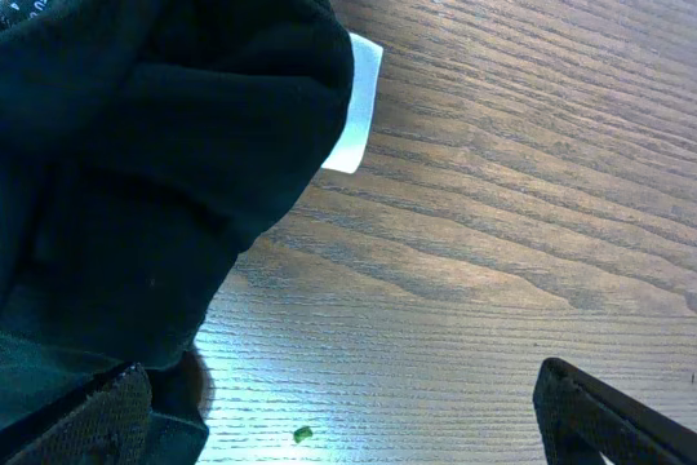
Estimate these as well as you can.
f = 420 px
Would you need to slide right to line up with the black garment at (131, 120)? No
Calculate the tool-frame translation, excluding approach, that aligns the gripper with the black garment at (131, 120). Left 0.056 metres and up 0.049 metres
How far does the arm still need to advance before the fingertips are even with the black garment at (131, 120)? 0.049 metres
